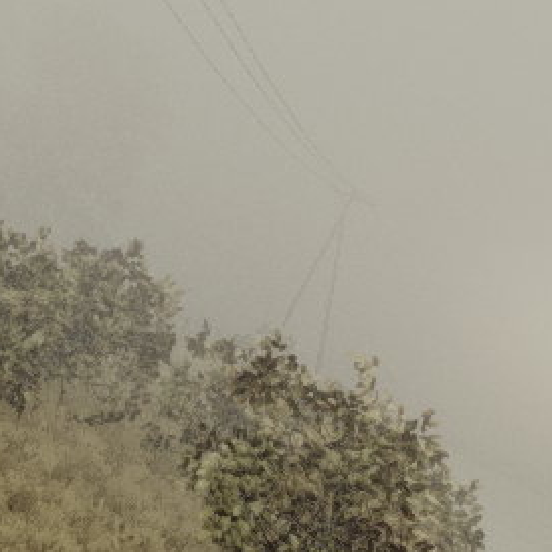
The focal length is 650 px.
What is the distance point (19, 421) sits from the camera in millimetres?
11491

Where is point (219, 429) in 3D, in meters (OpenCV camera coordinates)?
(-1.23, 2.91, 13.43)

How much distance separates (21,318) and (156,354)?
3.34 meters

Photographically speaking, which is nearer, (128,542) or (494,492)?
(128,542)

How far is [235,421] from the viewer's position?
14021 mm

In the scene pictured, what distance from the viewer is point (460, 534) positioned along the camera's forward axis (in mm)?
10787

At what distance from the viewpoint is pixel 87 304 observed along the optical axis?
13213 millimetres

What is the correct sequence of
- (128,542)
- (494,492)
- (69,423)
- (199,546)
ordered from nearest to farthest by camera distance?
(128,542) → (199,546) → (69,423) → (494,492)

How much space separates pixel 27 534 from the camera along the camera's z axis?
27.1 feet

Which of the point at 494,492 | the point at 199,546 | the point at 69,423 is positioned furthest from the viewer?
the point at 494,492

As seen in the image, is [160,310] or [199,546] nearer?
[199,546]

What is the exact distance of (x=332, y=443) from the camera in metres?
7.70

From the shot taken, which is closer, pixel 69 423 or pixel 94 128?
pixel 69 423

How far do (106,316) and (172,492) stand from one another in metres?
3.58

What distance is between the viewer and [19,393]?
35.2ft

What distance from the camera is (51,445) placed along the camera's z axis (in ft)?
34.7

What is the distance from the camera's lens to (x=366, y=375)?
28.6 ft

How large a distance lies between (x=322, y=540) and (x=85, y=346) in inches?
283
